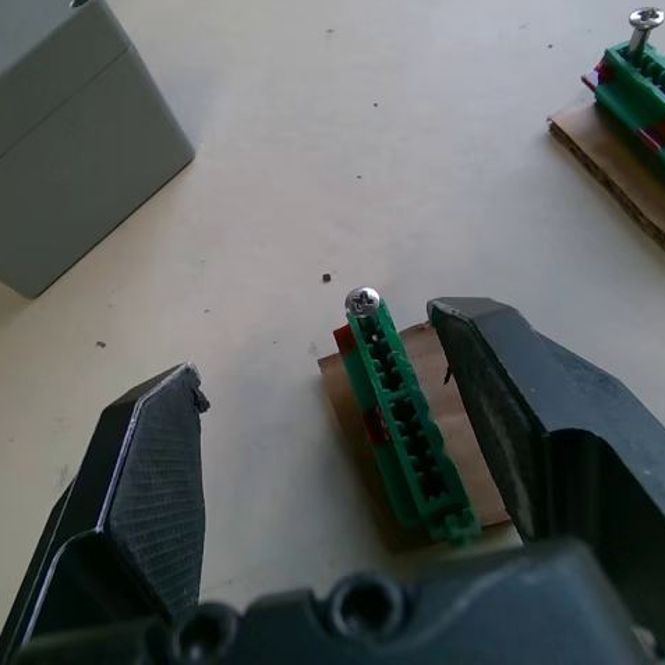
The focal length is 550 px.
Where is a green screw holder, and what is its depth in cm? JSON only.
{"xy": [404, 421], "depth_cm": 10.8}
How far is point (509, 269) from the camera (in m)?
0.127
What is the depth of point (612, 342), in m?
0.113
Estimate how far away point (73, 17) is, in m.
0.140
